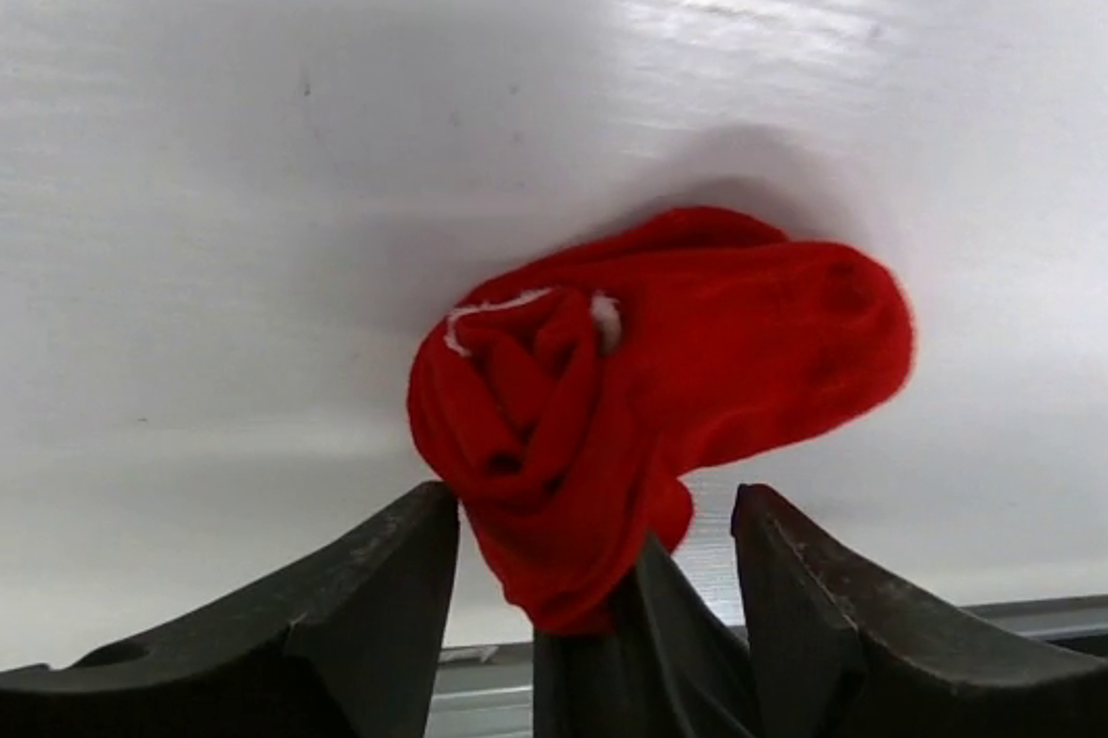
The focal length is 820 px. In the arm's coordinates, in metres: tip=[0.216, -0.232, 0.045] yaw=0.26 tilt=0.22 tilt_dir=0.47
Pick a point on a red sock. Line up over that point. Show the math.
Red sock: at (655, 353)
Spot straight below the gripper: (592, 486)
Offset right in the image ≈ 0.015 m
Offset up in the image ≈ 0.017 m
Image right, in the arm's axes = (cos(yaw), sin(yaw)) = (cos(0.26), sin(0.26)) = (0.966, 0.257)
Image up, in the arm's axes = (-sin(yaw), cos(yaw)) = (-0.257, 0.966)
Move = offset right × image right + offset up × image up = 0.015 × (0.966, 0.257) + 0.017 × (-0.257, 0.966) = (0.010, 0.020) m
Goal = tip + move = (0.216, -0.232) + (0.010, 0.020) = (0.226, -0.212) m
Distance to move = √(0.010² + 0.020²) = 0.022 m
Lined up before moving (within 0.02 m)? 0.022 ≥ 0.02, so no
